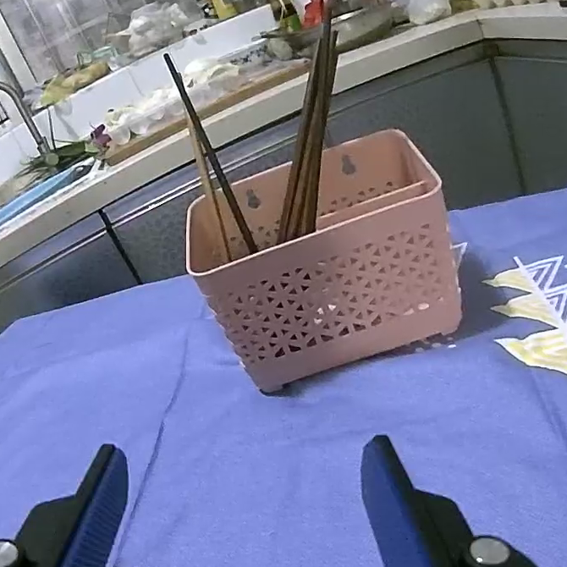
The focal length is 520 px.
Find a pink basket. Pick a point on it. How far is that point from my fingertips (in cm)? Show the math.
Where the fingertips would meet: pixel (247, 470), depth ~ 12.9 cm
Pink basket: pixel (373, 283), depth ~ 31.2 cm
Forward = object depth - fingertip depth = 31.2 - 12.9 = 18.3 cm
Right of the fingertips ~ 7.9 cm
Down from the fingertips ~ -6.4 cm
Total distance = sqrt(forward**2 + right**2 + down**2) = sqrt(18.3**2 + 7.9**2 + (-6.4)**2) = 20.9 cm
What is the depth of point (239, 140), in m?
0.779
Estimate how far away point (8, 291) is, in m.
0.809
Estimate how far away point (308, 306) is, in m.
0.322
